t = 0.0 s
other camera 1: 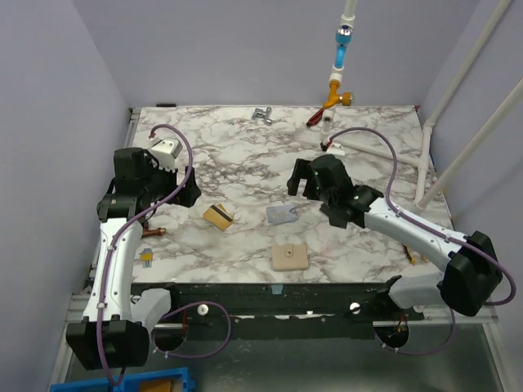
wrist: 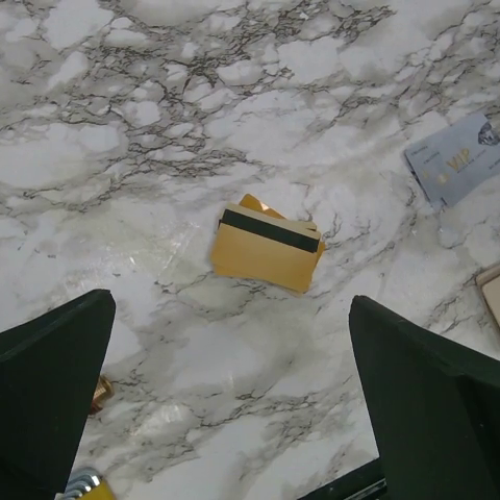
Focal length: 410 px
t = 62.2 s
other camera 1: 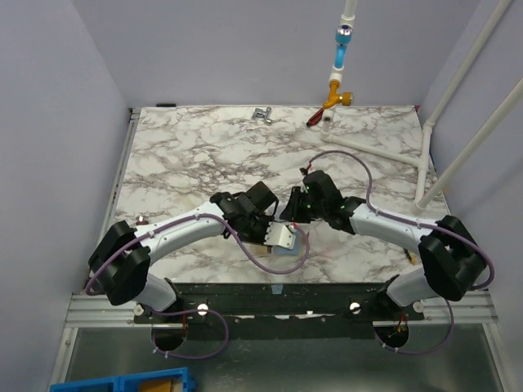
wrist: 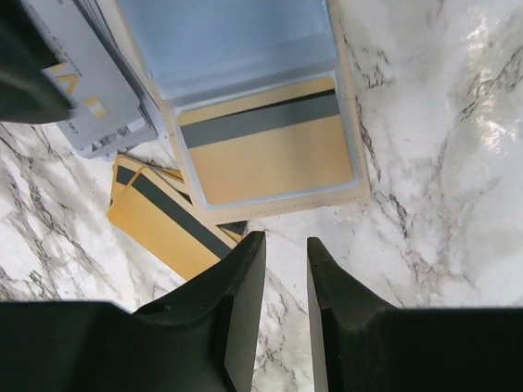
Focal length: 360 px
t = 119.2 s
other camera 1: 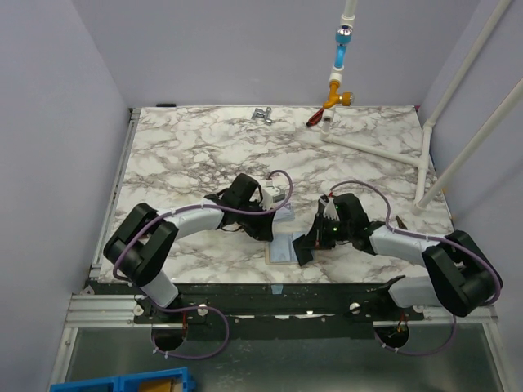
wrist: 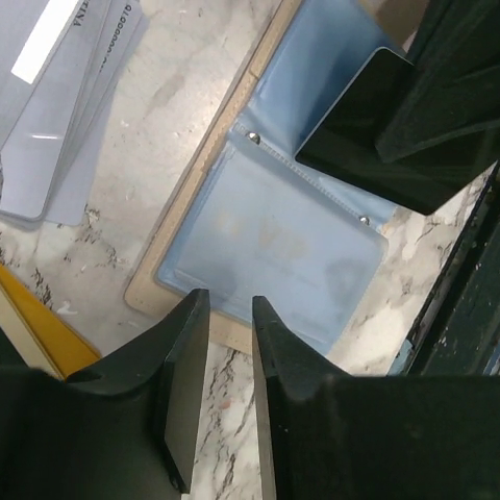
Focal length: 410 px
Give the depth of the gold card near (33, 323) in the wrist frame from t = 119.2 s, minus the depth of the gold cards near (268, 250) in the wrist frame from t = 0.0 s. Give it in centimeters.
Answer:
-21.0
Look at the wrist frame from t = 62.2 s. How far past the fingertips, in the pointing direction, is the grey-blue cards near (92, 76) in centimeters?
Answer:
9.2
